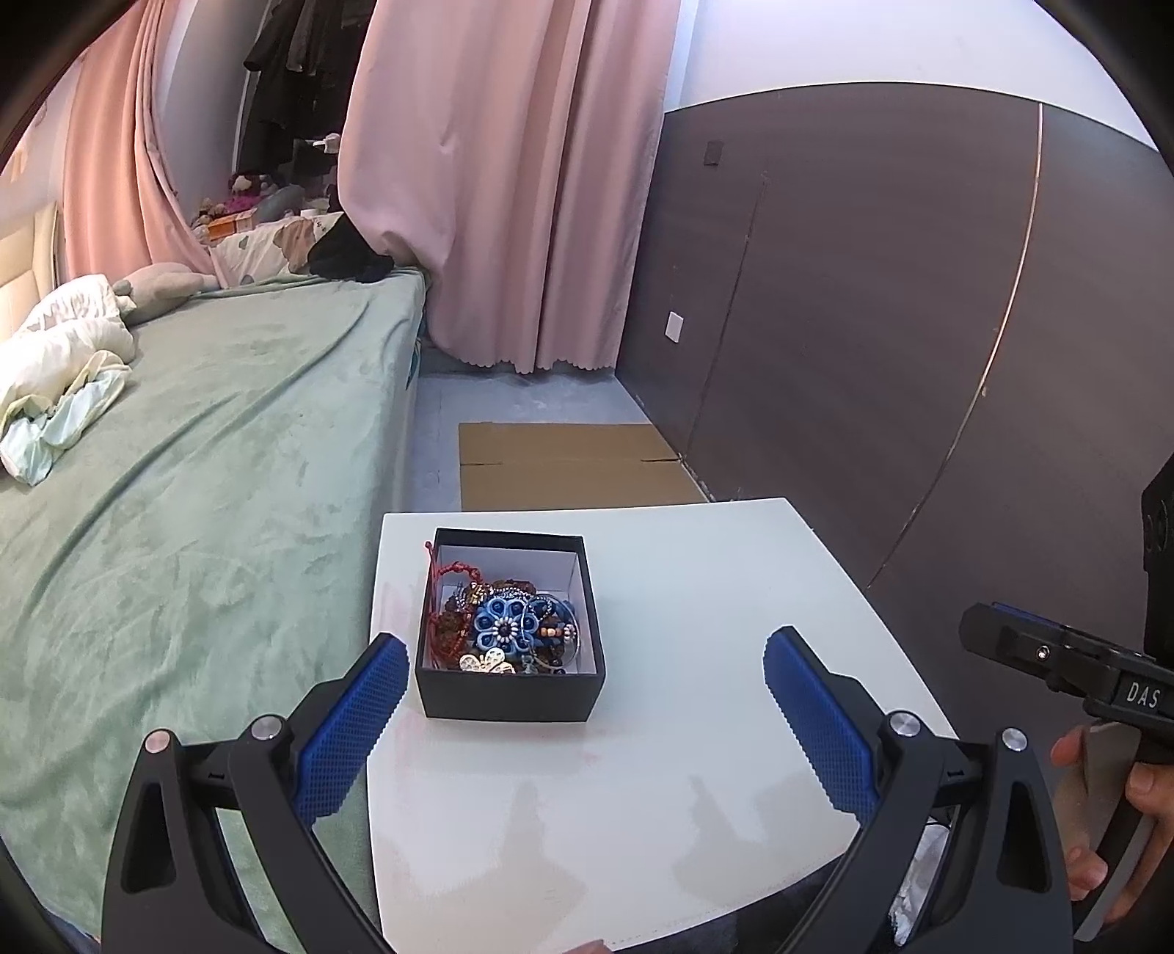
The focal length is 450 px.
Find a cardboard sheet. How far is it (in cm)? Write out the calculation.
Location: (511, 465)
Edge pixels: (460, 467), (680, 464)
Apparent size = sqrt((680 - 460)^2 + (467 - 464)^2) = 220 px
Physical size: about 67.0 cm
Distance = focal length * physical size / apparent size = 450 * 67.0 / 220 = 137.0 cm
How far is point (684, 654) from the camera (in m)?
0.318
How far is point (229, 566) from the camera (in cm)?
29.2
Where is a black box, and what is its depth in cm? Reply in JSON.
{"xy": [548, 561], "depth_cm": 32.4}
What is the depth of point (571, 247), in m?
1.435
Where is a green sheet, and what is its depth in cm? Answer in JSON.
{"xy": [226, 412], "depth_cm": 47.6}
